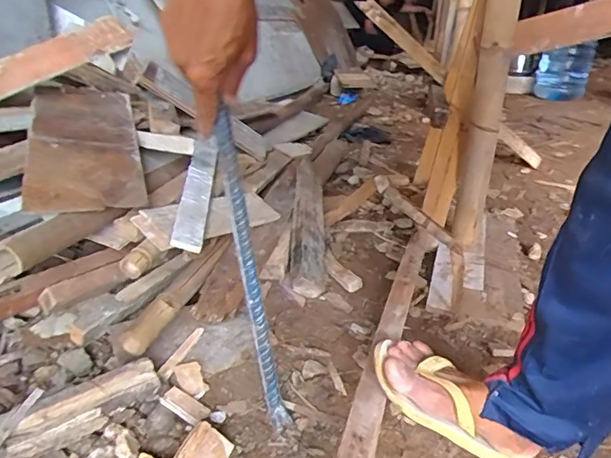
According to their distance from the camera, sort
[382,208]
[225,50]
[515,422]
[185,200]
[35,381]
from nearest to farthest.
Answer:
1. [225,50]
2. [515,422]
3. [35,381]
4. [185,200]
5. [382,208]

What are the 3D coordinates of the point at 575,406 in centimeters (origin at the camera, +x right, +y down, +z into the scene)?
(28.3, 18.5, 52.7)

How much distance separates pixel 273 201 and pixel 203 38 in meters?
0.71

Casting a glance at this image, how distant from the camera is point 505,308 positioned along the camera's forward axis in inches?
36.56

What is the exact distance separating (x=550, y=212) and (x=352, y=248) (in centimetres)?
59.4

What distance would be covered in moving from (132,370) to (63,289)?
0.24 meters

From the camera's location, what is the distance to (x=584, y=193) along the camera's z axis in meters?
0.46

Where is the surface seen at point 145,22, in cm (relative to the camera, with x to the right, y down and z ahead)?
(-62.0, -80.2, 195.1)

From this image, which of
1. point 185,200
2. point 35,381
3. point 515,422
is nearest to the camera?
point 515,422

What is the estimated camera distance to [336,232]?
1155mm

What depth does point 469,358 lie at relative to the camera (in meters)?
0.82

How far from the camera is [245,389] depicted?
73.7 centimetres

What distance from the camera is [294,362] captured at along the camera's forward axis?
2.531 ft

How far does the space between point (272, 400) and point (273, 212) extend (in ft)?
1.52

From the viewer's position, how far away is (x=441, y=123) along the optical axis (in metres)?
1.01

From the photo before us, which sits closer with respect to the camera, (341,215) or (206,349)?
(206,349)

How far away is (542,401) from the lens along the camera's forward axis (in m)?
0.55

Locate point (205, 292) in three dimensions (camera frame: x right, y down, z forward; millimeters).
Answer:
(-165, 106, 837)

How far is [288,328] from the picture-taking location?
857 mm

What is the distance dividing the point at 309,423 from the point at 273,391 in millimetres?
68

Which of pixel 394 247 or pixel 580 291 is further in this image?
pixel 394 247

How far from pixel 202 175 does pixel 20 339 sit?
441 millimetres

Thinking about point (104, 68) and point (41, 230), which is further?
point (104, 68)
